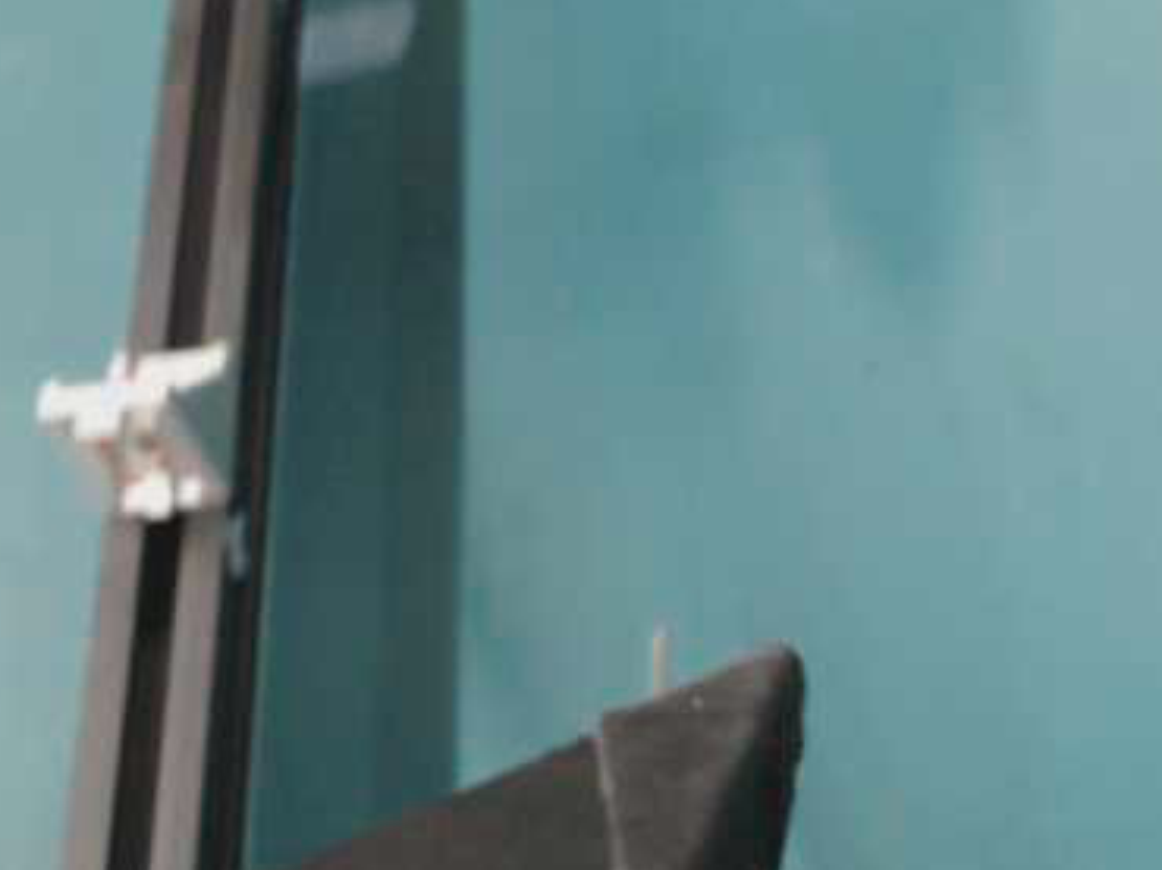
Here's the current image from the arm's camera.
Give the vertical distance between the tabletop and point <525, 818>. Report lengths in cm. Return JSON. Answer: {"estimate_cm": 21.2}
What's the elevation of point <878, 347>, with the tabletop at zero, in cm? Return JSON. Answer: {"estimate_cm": 0.0}
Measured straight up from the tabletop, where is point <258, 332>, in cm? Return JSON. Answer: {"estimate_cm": 2.8}
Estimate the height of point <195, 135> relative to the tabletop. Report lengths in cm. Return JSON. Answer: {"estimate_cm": 3.6}
